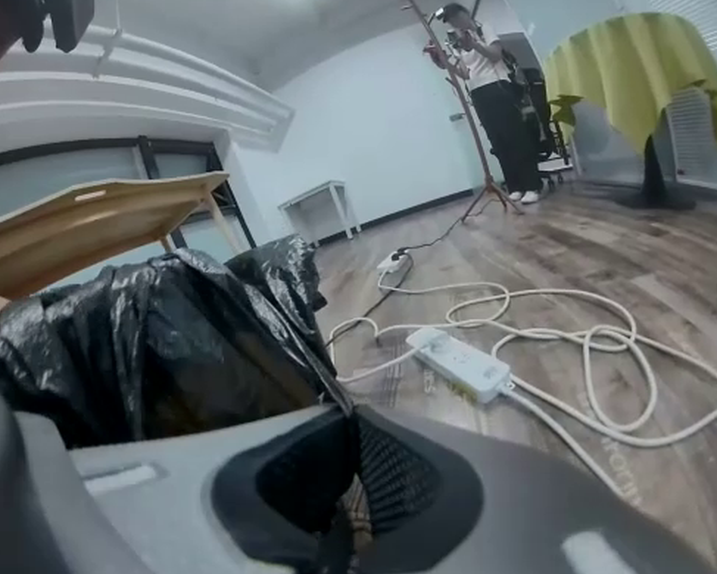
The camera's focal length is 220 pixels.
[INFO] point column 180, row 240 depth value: 5.5 feet
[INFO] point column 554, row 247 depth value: 1.8 feet
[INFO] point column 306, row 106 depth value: 8.8 feet
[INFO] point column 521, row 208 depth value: 3.8 feet
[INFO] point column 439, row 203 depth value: 9.3 feet
